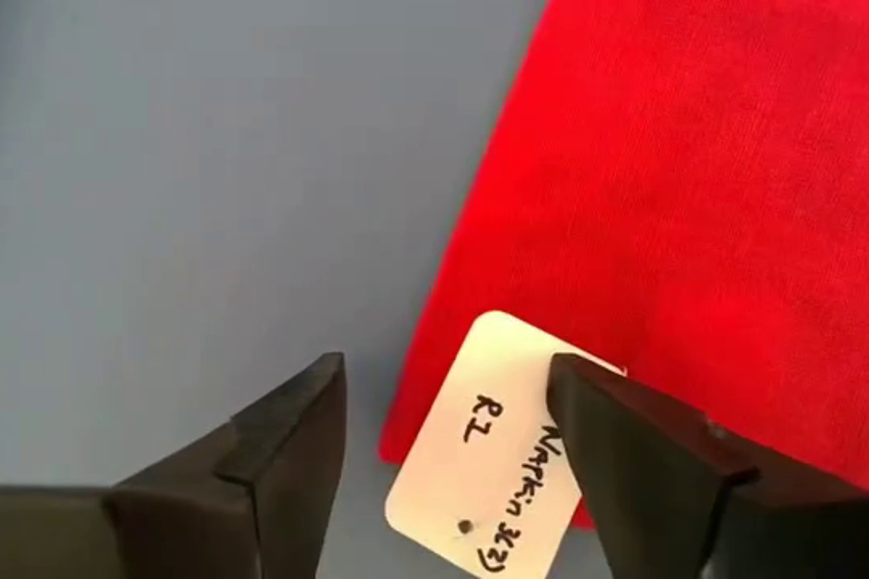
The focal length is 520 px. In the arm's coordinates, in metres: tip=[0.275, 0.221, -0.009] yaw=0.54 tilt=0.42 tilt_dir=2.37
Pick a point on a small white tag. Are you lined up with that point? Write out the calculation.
Small white tag: at (494, 443)
Where the gripper would land: (458, 385)
Gap right in the image ≈ 0.008 m
Gap up in the image ≈ -0.013 m
Image right, in the arm's axes = (cos(yaw), sin(yaw)) = (cos(0.54), sin(0.54)) = (0.858, 0.514)
Image up, in the arm's axes = (-sin(yaw), cos(yaw)) = (-0.514, 0.858)
Move = gap right * image right + gap up * image up = 0.008 * (0.858, 0.514) + (-0.013) * (-0.514, 0.858) = (0.014, -0.007) m
Target = tip + move = (0.275, 0.221) + (0.014, -0.007) = (0.289, 0.214) m
Distance to move = sqrt(0.014^2 + (-0.007)^2) = 0.016 m
Lined up (within 0.02 m)? 0.016 < 0.02, so yes
